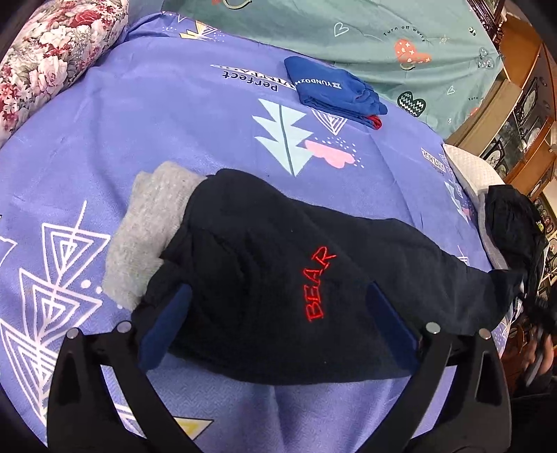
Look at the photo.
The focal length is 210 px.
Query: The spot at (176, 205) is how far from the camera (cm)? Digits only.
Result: 12.7
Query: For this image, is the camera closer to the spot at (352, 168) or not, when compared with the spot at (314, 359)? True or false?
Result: false
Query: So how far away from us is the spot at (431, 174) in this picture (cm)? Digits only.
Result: 47.6
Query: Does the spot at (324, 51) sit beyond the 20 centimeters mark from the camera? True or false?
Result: true
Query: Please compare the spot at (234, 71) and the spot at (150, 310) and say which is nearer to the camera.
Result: spot at (150, 310)
